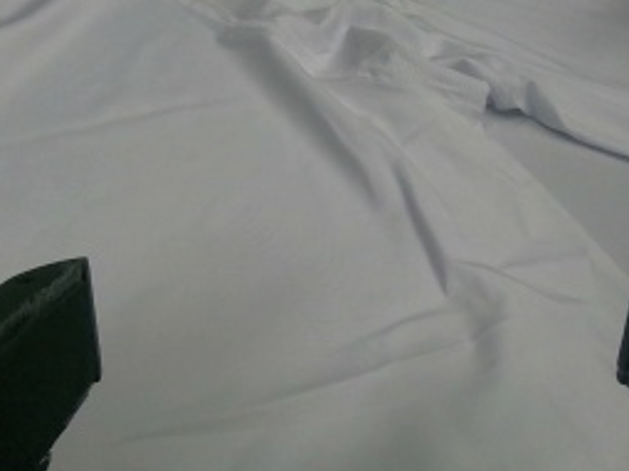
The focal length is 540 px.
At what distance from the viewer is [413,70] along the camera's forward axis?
0.269 metres

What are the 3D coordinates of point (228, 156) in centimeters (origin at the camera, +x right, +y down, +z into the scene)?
(-3.4, -3.1, 21.2)

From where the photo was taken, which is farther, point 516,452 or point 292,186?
point 292,186

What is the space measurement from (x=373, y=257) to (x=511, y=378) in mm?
60

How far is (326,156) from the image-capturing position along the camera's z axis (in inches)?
8.71

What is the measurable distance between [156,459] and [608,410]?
13.5 cm

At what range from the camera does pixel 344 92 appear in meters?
0.248

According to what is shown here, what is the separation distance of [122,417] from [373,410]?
6.9 cm

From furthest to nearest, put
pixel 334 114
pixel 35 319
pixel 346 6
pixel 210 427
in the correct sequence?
pixel 346 6 → pixel 334 114 → pixel 210 427 → pixel 35 319

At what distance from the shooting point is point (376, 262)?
18.9 centimetres

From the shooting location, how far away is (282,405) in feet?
0.487

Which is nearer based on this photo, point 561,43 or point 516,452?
point 516,452

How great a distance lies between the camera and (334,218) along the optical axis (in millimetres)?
199

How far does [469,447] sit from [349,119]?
14.5cm

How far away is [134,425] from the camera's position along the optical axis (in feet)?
0.452

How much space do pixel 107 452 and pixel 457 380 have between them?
10.1cm

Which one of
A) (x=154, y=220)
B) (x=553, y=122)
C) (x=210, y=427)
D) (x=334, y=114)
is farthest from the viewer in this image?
(x=553, y=122)

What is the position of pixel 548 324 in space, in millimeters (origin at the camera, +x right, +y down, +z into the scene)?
(81, 31, 184)

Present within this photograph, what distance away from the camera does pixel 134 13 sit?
269 millimetres

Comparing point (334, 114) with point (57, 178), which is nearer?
point (57, 178)

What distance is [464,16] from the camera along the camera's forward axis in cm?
33.3

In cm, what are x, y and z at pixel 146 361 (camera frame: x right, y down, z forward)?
(-4.7, 3.6, 15.0)

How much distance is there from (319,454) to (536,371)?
0.253ft
